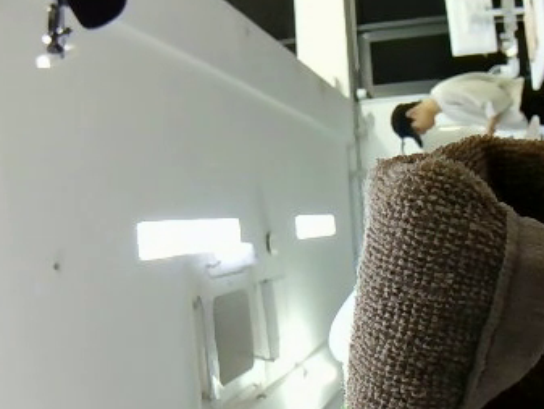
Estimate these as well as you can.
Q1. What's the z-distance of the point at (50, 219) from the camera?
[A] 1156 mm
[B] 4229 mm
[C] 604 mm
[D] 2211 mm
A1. D

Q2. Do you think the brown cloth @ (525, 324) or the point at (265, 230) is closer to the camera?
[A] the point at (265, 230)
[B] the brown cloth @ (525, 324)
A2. B

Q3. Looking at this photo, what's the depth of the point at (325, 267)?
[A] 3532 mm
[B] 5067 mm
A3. B

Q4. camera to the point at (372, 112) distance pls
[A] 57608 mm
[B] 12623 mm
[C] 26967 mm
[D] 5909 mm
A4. D

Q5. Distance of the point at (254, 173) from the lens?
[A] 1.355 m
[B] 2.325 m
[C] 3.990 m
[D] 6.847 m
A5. C

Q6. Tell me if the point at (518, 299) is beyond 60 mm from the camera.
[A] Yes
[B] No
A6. A

